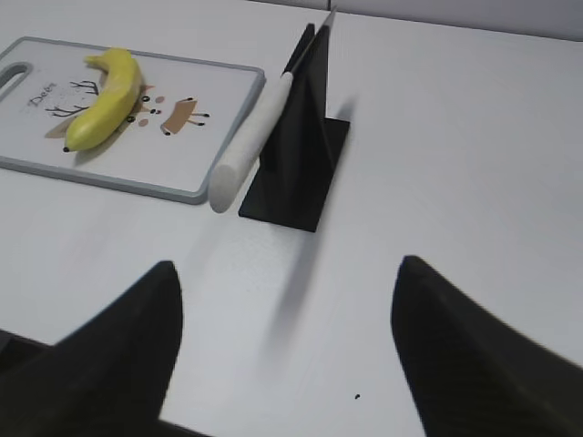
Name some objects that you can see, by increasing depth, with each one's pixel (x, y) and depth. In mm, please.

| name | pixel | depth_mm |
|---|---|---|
| white handled knife | [234, 166] | 270 |
| black knife stand | [290, 188] | 411 |
| yellow banana | [120, 92] | 502 |
| white cutting board | [190, 109] | 522 |

